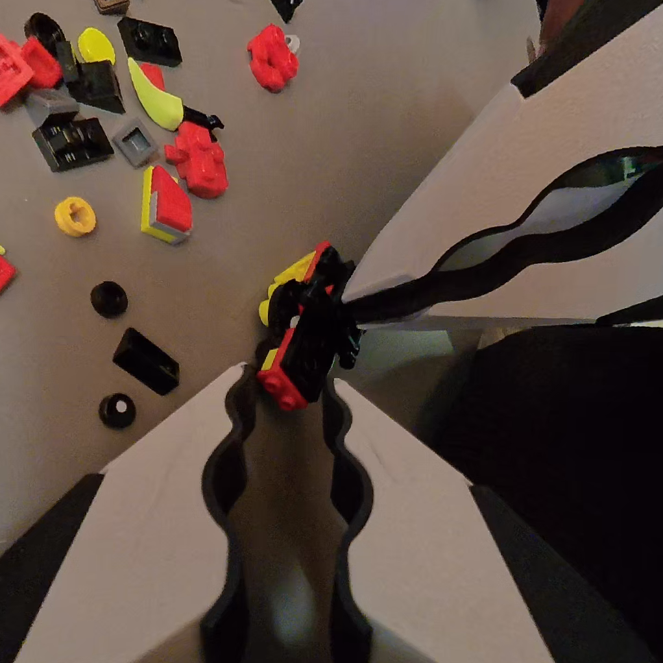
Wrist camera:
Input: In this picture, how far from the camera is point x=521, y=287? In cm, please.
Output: 14.1
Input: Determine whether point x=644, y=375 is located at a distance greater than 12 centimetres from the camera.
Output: Yes.
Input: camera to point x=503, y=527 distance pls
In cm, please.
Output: 8.3
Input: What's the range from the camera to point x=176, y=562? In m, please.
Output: 0.072
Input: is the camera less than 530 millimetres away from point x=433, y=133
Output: Yes.
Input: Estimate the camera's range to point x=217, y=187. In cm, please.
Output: 15.0
